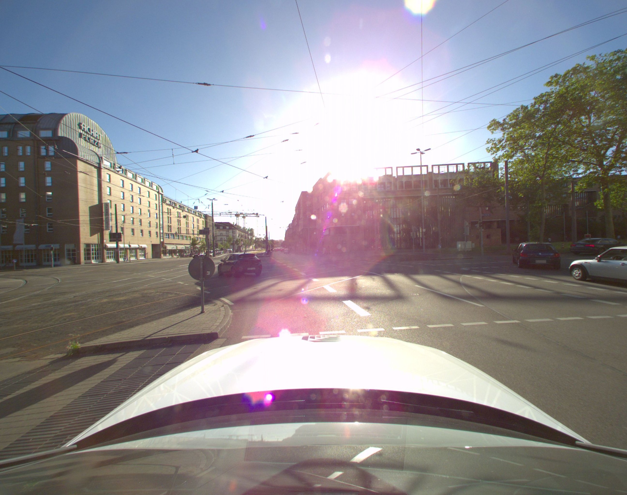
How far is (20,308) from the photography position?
783 centimetres

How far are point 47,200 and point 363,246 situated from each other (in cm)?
6246

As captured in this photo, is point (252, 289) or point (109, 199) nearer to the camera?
point (252, 289)

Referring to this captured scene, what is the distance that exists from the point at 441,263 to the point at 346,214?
41083 millimetres

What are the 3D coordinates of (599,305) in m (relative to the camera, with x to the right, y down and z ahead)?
(6.70, 1.40, 5.58)

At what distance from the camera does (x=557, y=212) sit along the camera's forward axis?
78.1m

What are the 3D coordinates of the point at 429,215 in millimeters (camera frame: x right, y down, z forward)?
(25463, -6951, 53634)

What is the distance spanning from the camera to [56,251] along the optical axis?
140 ft

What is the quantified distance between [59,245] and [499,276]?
209 ft

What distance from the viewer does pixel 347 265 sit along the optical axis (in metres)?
19.1

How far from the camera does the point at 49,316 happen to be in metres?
6.58

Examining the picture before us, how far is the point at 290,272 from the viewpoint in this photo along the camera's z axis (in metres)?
15.5

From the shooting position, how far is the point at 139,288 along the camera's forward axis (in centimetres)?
1120

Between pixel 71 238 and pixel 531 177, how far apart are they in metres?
68.6

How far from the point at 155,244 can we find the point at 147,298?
75.7 metres

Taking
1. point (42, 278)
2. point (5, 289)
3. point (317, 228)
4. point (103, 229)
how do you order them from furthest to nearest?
point (317, 228)
point (103, 229)
point (42, 278)
point (5, 289)

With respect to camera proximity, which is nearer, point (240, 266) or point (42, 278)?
point (240, 266)

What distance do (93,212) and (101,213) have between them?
2.03 m

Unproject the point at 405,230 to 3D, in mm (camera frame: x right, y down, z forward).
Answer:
(19978, -3403, 53360)

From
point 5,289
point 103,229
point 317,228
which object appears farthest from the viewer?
point 317,228

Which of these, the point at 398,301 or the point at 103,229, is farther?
the point at 103,229

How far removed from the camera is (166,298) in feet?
27.5

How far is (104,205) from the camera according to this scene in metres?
48.4
